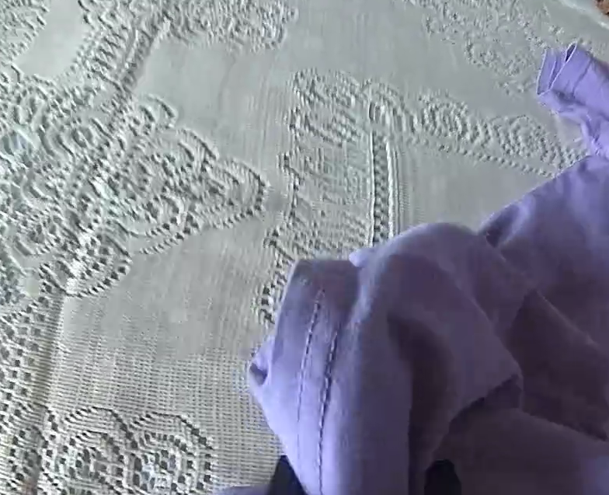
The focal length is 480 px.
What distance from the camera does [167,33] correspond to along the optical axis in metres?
0.26

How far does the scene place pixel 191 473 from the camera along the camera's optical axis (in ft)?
0.49

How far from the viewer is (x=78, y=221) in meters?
0.19

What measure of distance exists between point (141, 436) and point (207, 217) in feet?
0.30

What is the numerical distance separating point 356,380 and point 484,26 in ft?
0.95

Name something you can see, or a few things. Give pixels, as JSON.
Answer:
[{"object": "white lace bedspread", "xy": [50, 259]}]

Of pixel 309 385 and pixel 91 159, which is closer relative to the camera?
pixel 309 385

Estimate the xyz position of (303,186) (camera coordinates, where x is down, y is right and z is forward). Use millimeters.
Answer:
(-27, -1, 209)

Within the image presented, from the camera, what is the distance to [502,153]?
23.1 centimetres

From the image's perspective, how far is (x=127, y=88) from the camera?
231 millimetres

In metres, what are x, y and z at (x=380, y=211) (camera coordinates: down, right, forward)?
(-0.016, 0.032, 0.206)

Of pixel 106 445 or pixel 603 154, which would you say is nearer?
pixel 106 445

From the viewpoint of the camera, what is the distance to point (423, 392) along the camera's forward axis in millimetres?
111

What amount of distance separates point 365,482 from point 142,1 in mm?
305

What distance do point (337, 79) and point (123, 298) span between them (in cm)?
15.4

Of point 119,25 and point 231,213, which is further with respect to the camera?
point 119,25

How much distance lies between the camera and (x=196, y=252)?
190mm

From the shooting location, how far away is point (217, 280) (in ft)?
0.61
